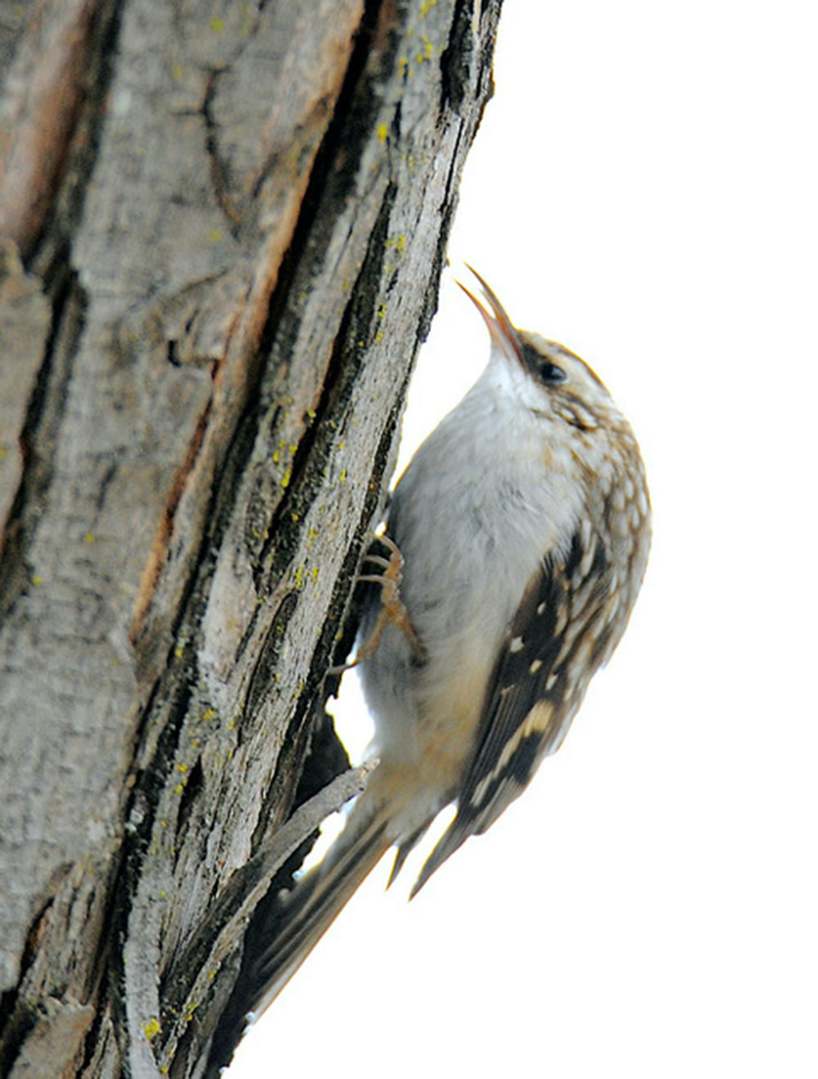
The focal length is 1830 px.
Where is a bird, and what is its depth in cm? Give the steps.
Position in the image: (482, 612)
Edges: (256, 1011), (585, 363)
Size in the image = √((585 − 256)² + (1011 − 363)²) = 727 px
Real size ≈ 10.5 cm
Distance = focal length × real size / size in the image = 1830 × 10.5 / 727 = 26.4 cm
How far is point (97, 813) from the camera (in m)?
0.158
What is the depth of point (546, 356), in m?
0.272
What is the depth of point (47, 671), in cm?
15.3
